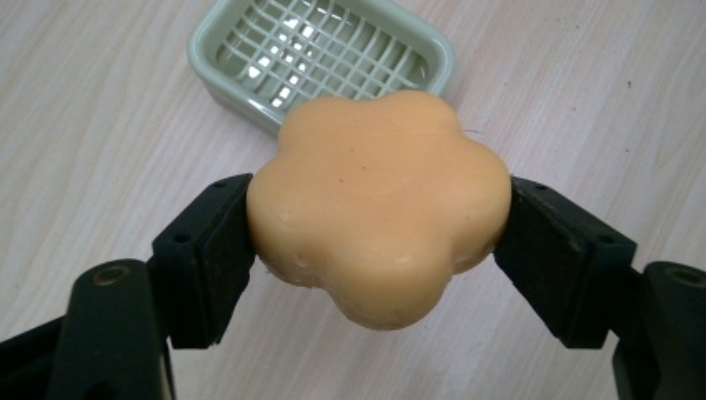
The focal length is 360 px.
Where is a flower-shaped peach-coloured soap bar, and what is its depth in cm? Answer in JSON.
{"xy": [378, 195], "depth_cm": 7.9}
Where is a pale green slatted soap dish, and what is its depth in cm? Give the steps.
Location: (283, 52)
Endpoints: (193, 66), (452, 66)
Apparent span = 452 - 193 = 259 px
Physical span ≈ 12.9 cm
Depth = focal length * physical span / apparent span = 360 * 12.9 / 259 = 17.9 cm
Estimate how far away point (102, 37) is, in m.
0.21
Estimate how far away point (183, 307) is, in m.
0.07
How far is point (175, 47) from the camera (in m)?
0.21
